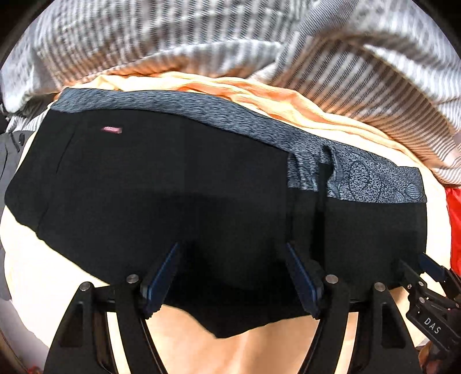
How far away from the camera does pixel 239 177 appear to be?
0.14 metres

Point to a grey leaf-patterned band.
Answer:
(371, 181)

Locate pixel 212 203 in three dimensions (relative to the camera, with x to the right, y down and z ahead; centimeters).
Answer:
(-1.6, 0.6, 14.2)

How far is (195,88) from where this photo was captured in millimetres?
167

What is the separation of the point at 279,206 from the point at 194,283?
0.10m

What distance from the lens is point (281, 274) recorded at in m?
0.14

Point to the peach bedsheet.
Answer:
[259, 348]

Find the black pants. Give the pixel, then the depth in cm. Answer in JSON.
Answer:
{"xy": [178, 184], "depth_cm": 14.3}

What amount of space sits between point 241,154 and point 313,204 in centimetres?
7.6

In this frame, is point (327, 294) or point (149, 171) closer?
point (327, 294)

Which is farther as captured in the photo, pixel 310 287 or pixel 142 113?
pixel 142 113

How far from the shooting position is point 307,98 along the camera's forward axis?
0.18m

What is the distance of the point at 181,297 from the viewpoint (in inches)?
5.05

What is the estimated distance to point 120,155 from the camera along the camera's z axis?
0.481ft

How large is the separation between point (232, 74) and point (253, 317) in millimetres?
243

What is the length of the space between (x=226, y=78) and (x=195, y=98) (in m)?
0.05

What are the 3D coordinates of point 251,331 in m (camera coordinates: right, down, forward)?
(0.019, 0.132, 0.135)

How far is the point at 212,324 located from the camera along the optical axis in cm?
13.3

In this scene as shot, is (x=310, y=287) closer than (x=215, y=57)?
Yes

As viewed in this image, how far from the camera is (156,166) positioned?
14.5 centimetres
